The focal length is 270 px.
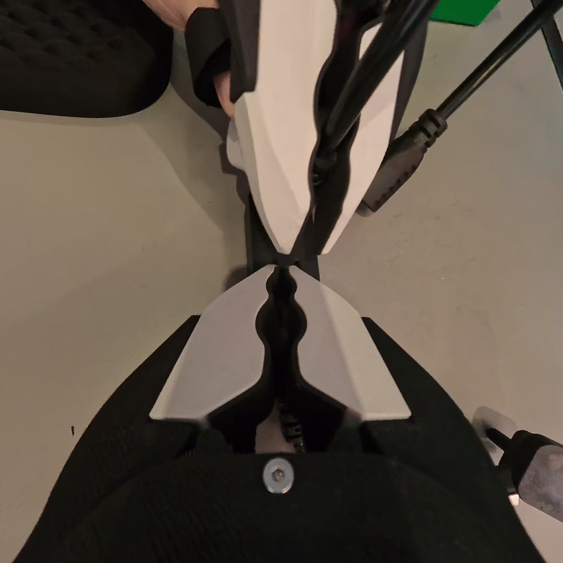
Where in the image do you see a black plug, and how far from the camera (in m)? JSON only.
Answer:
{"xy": [549, 480], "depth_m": 0.127}

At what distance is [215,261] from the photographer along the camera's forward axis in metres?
0.167

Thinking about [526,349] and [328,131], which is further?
[526,349]

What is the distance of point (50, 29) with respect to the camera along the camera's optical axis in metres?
0.166

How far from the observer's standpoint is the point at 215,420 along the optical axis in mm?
64

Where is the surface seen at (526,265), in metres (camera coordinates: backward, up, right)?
(-0.211, 0.012, 0.195)

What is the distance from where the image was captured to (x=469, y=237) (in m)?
0.208

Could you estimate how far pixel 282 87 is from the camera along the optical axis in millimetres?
86

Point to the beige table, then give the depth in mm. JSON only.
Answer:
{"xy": [86, 248], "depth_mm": 155}

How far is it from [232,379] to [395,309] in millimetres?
142

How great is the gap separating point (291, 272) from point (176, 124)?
5.62 inches

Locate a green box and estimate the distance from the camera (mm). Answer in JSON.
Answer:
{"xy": [463, 4], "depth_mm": 251}

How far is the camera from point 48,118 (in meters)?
0.171

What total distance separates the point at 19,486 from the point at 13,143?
187 millimetres

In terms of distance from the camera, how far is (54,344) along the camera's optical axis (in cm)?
14.0

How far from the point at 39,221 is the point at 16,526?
0.498 ft

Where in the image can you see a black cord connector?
(399, 168)

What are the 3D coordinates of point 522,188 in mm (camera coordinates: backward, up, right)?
(-232, 80, 209)

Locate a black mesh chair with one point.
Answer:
(51, 42)

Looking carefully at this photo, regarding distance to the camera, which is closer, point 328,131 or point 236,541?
point 236,541

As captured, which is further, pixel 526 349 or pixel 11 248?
pixel 526 349

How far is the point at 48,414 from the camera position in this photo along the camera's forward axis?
0.131 meters
